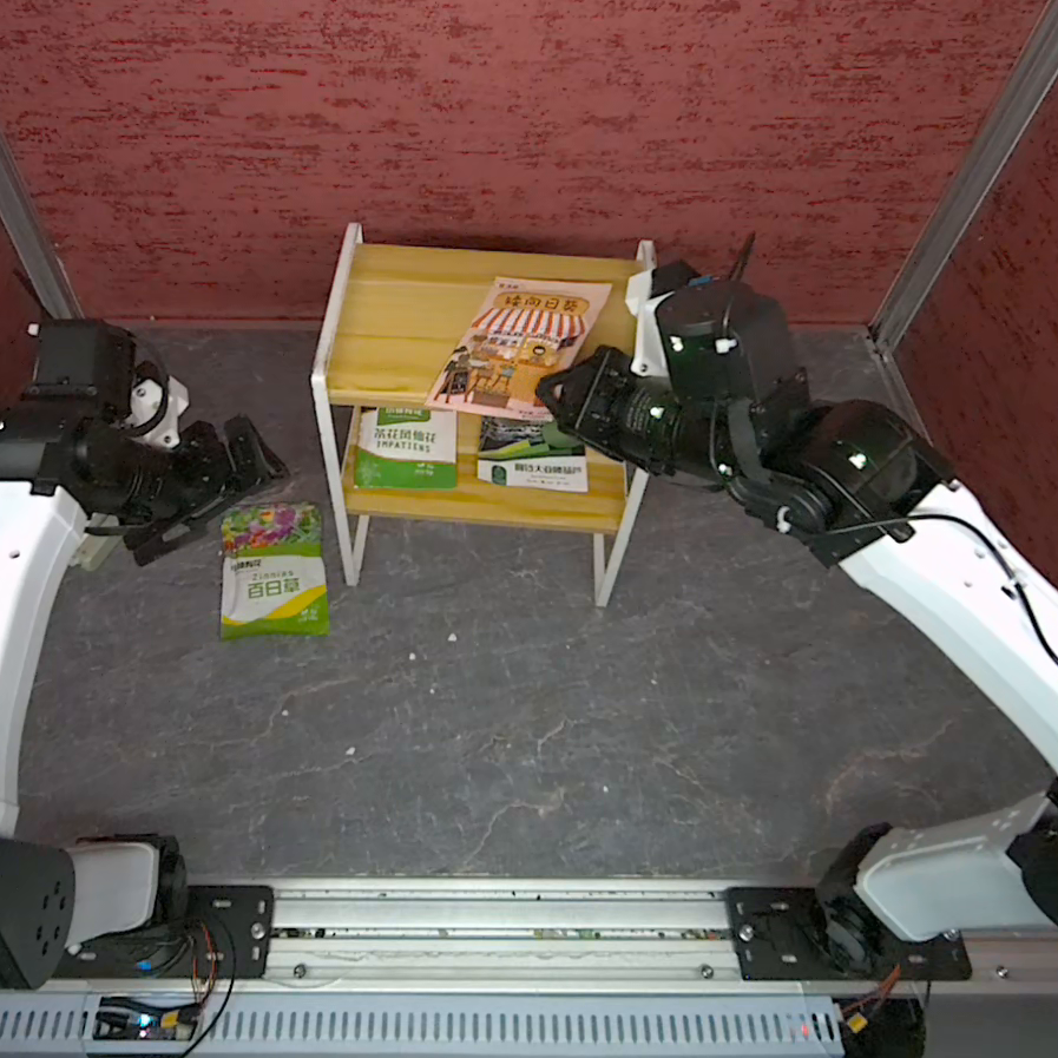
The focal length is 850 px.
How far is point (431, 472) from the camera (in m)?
0.878
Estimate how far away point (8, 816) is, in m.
0.423
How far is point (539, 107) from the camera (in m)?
0.997
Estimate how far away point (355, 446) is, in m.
0.893
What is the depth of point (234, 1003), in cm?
70.9
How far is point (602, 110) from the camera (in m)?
1.002
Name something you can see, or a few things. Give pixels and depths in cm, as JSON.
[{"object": "green rose impatiens seed bag", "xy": [398, 447], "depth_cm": 89.2}, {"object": "green white zinnias seed bag", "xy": [276, 571], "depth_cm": 97.3}, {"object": "aluminium base rail", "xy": [474, 998], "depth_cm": 74.9}]
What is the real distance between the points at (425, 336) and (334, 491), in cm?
17.9
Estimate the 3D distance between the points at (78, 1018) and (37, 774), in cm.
21.8
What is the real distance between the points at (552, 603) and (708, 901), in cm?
31.8
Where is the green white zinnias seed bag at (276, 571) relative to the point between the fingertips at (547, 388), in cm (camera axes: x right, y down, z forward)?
-27.4, 20.2, 28.7
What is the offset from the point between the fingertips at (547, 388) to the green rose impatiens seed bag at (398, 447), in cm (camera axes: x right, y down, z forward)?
-13.1, 5.7, 20.6
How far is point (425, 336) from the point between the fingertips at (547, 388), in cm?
13.6
